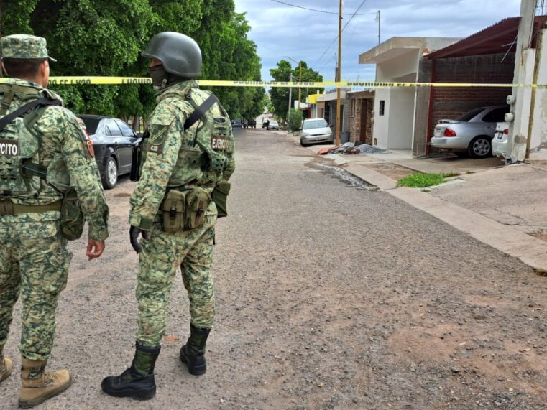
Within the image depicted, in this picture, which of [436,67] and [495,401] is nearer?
[495,401]

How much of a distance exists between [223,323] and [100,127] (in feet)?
23.6

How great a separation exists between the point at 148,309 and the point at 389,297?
7.11 feet

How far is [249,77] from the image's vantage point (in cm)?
4356

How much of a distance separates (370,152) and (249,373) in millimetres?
17115

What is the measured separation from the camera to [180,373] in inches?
118

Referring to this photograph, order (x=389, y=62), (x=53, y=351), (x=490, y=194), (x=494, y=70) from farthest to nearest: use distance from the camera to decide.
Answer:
(x=389, y=62)
(x=494, y=70)
(x=490, y=194)
(x=53, y=351)

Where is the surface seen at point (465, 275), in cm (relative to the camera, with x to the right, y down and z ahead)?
(172, 63, 475)

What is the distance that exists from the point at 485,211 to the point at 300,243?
10.8 ft

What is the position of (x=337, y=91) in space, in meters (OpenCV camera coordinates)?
(3.22, -5.73, 26.52)

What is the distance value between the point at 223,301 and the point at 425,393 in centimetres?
174

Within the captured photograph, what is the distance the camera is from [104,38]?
1066 centimetres

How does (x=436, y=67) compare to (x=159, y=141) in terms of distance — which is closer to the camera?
(x=159, y=141)

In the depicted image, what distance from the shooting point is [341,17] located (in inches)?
1055

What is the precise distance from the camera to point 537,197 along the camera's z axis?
27.2 feet

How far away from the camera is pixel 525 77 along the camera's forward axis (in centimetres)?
1111

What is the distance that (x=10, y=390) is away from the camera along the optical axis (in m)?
2.75

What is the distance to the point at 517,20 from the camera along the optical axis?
36.8ft

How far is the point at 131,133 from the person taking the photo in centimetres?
1100

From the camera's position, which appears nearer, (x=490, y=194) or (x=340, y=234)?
(x=340, y=234)

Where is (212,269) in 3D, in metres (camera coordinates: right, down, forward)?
(-0.57, 0.60, 4.84)

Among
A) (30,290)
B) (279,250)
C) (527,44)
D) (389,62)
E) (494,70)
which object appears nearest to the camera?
(30,290)

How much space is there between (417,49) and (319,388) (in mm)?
15468
